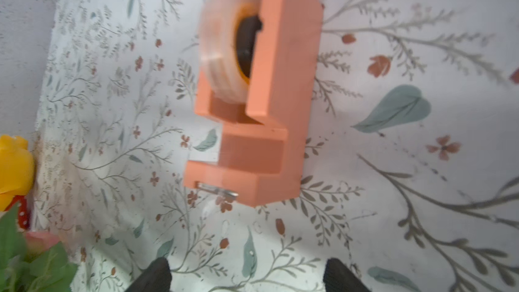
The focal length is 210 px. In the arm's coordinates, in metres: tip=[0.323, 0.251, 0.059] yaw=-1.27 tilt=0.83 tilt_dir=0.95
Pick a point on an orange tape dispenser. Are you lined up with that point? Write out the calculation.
Orange tape dispenser: at (261, 15)
Going straight down, the gripper lands at: (287, 249)
Error right in the image ≈ 0.016 m (measured in the arm's xy plane; from this camera angle, the point appears left of the landing spot)
Error up in the image ≈ 0.104 m
Image right, in the arm's axes = (cos(yaw), sin(yaw)) = (cos(-1.27), sin(-1.27)) = (0.296, -0.955)
Image up, in the arm's axes = (-sin(yaw), cos(yaw)) = (0.955, 0.296)
Move = error right · image right + error up · image up = 0.016 · (0.296, -0.955) + 0.104 · (0.955, 0.296) = (0.104, 0.016) m
Target = tip + move = (0.323, 0.251) + (0.104, 0.016) = (0.427, 0.267) m
Length of the move = √(0.104² + 0.016²) = 0.105 m
Lined up (within 0.02 m)? 0.105 ≥ 0.02, so no
